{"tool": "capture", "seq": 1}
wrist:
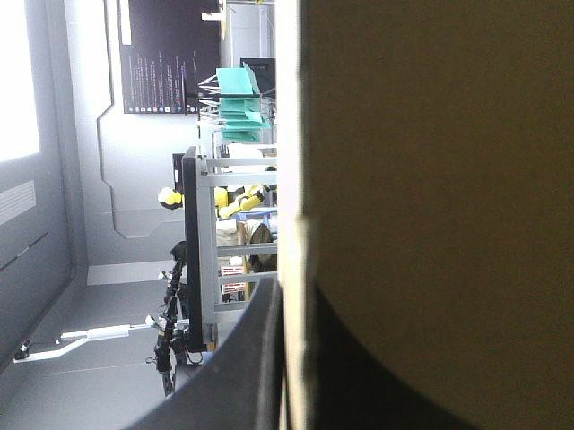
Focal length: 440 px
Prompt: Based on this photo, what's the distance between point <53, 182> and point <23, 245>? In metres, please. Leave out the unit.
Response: 0.92

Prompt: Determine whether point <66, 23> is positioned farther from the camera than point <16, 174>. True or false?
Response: true

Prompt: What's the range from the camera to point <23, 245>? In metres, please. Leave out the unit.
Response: 4.54

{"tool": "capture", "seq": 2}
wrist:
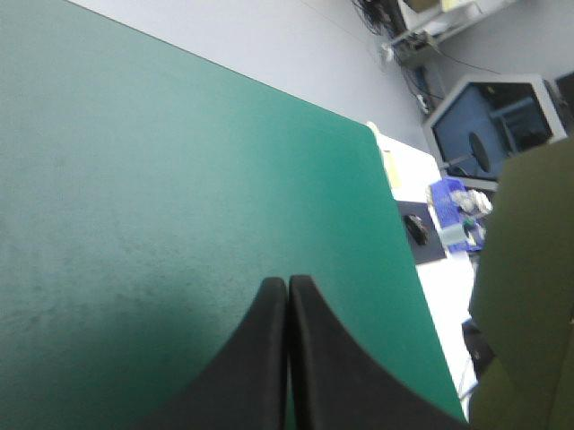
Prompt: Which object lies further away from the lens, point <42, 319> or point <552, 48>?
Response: point <552, 48>

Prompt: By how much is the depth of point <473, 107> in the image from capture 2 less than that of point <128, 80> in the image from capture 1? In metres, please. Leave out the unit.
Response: 1.77

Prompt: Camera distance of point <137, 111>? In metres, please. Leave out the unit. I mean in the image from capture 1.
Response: 5.34

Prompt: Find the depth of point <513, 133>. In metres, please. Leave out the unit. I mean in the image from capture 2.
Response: 3.21

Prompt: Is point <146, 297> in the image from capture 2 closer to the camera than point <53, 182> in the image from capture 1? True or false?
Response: true

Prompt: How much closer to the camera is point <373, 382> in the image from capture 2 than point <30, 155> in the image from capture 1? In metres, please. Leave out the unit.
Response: 4.59

